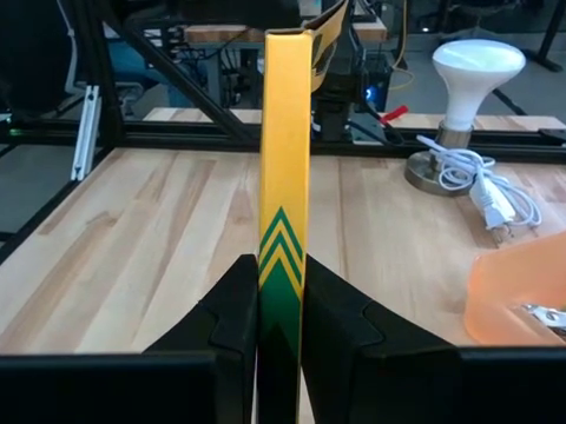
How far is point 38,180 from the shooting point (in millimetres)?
2050

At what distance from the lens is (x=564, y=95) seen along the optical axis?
3.088 m

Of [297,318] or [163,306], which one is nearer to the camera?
[297,318]

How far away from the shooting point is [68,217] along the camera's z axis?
464mm

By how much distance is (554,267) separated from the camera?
372 mm

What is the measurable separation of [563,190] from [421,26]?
161.34 inches

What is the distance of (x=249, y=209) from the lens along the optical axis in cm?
48.8

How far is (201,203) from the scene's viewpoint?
499mm

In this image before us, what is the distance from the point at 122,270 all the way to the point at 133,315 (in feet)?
0.213

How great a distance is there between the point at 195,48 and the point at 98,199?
4.088 ft

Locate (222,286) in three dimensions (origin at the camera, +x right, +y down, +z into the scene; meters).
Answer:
(-0.013, 0.016, 0.084)

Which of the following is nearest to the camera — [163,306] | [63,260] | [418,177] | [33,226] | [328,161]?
[163,306]

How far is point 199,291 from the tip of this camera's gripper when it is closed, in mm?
282

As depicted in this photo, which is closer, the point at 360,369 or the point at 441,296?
the point at 360,369

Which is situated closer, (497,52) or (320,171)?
(497,52)

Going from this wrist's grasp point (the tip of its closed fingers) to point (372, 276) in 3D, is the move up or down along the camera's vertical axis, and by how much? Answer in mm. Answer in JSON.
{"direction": "down", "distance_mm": 47}

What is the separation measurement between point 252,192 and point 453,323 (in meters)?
0.281

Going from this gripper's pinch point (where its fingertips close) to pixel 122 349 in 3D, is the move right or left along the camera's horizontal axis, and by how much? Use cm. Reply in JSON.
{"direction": "left", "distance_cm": 13.6}

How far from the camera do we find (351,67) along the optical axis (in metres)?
0.522

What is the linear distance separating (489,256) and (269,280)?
0.964 ft

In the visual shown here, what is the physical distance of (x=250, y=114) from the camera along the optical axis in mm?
728

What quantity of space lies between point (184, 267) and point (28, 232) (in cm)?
21.3

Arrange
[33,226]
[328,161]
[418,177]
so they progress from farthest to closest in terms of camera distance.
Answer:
[328,161] > [418,177] > [33,226]

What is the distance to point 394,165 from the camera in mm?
585

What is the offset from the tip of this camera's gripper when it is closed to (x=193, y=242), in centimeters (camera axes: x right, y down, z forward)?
(-10.1, 1.7, 32.3)

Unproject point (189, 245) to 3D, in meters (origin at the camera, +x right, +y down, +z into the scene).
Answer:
(-0.107, 0.038, 0.429)

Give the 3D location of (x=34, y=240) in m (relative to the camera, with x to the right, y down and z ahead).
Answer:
(-0.294, 0.034, 0.426)
